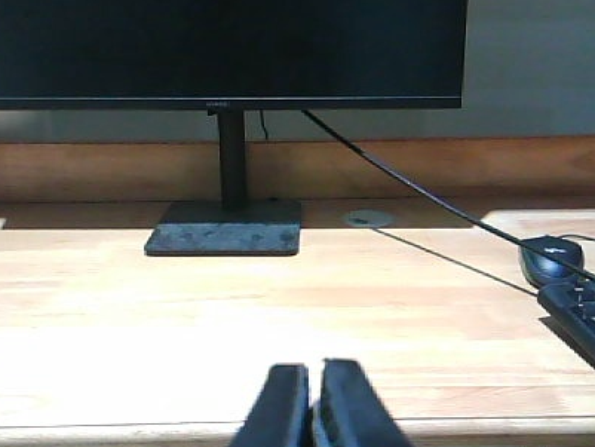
* **the surface at (177,165) range from camera:** 97.6 cm
* **the surface at (325,98) depth from viewpoint:** 83.2 cm
* **the surface at (58,383) range from camera:** 56.7 cm
* **extra depth of the surface at (163,18) over the surface at (515,318):** 13.6 cm
